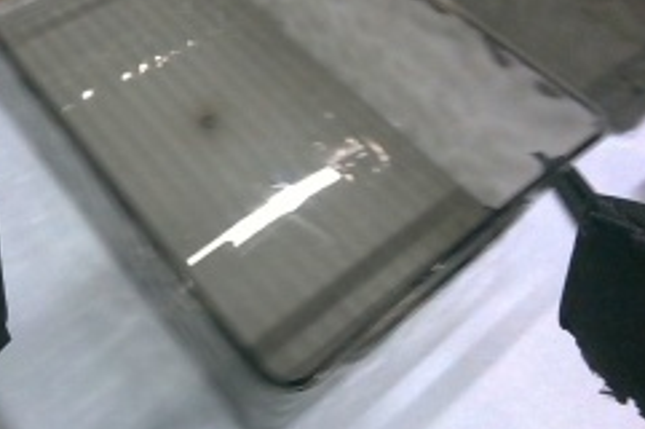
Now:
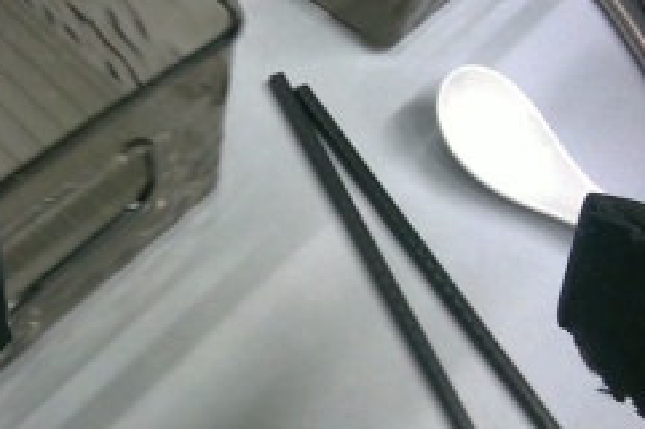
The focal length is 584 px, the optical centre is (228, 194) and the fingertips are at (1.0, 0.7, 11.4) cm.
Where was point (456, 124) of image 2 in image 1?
out of view
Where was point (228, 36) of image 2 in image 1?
[591, 141]
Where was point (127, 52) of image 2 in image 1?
[443, 124]
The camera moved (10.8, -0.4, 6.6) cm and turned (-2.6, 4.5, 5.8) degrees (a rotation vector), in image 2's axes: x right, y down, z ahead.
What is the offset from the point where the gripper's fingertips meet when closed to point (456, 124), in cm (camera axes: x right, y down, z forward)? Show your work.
Same point in image 1: out of view, so can't triangulate
Depth ≈ 20.4 cm
Right of the camera = (x - centre x) · depth / focal length = (456 - 228) · 20.4 / 584 = 8.0 cm
Down from the camera = (y - centre y) · depth / focal length = (124 - 194) · 20.4 / 584 = -2.4 cm
Offset = (right, down, depth) - fingertips = (8.0, -2.4, 20.4) - (1.0, 0.7, 11.4) = (7.0, -3.1, 9.0) cm
Between the fingers? no
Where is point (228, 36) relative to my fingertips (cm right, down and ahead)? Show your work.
Same point in image 1: (591, 141)
Lens distortion: small
Corrected for the turn = (591, 141) rotated by (2.6, -4.5, -5.8) degrees = (524, 84)
Shift in x = 524 - 228 = 296 px
Pixels from centre = 524 - 228 = 296 px
Depth = (focal length · move right - pixels from centre · move ahead) / shift = (584 · 10.8 - 296 · 6.6) / 296 = (6307.2 - 1953.6) / 296 = 4353.6 / 296 = 14.7 cm
Right of the camera = (x - centre x) · depth / focal length = (228 - 228) · 14.7 / 584 = 0.0 cm
Down from the camera = (y - centre y) · depth / focal length = (36 - 194) · 14.7 / 584 = -4.0 cm
Offset = (right, down, depth) - fingertips = (0.0, -4.0, 14.7) - (1.0, 0.7, 11.4) = (-1.0, -4.7, 3.3) cm
Between the fingers? no
